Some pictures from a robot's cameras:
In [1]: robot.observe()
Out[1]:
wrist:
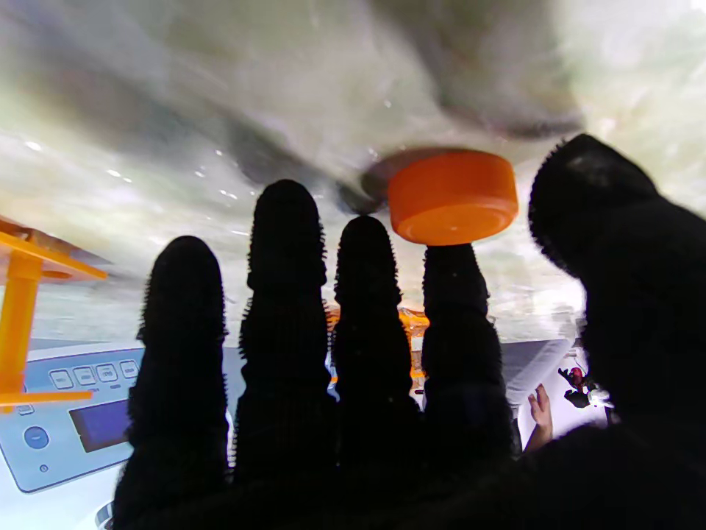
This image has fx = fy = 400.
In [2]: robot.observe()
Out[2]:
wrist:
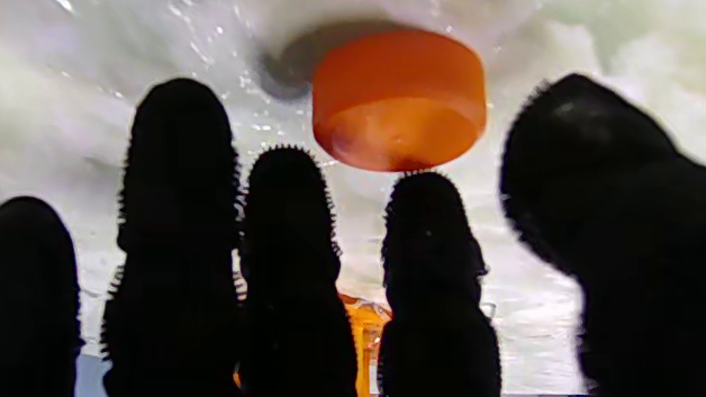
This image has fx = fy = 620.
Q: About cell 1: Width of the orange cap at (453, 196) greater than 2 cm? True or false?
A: True
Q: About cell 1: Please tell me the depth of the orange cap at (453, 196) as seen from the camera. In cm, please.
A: 9.4
